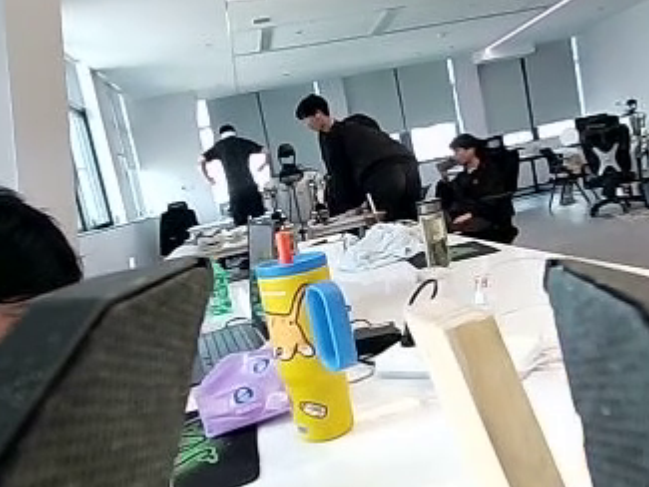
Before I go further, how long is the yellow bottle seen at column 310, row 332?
That's around 8.2 in.

